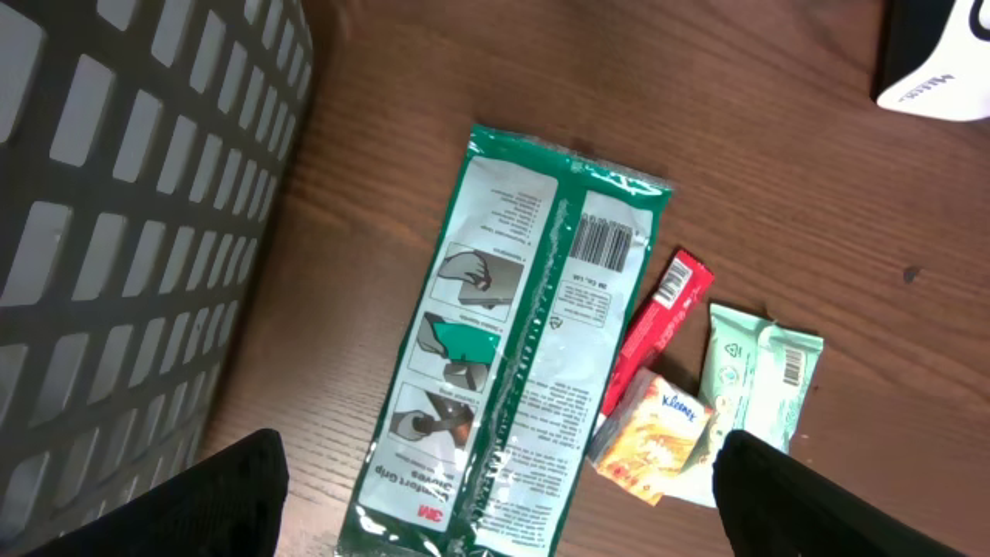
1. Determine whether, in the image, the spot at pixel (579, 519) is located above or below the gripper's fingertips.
The spot at pixel (579, 519) appears below the gripper's fingertips in the image.
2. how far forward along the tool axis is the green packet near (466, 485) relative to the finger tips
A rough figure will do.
Looks like 16 centimeters.
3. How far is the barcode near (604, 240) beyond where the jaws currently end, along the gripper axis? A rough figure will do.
Looks like 24 centimeters.
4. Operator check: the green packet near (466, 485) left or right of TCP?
For the green packet near (466, 485), it's left.
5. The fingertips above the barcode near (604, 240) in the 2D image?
No.
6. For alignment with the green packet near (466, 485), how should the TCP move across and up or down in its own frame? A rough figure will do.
Move the gripper 2 centimeters left and 19 centimeters down.
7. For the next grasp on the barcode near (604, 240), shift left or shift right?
Right, judging by the image.
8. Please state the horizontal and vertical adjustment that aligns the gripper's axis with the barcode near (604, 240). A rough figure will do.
To line the gripper up with the barcode near (604, 240) in its own frame, it should move 7 centimeters right and 5 centimeters down.
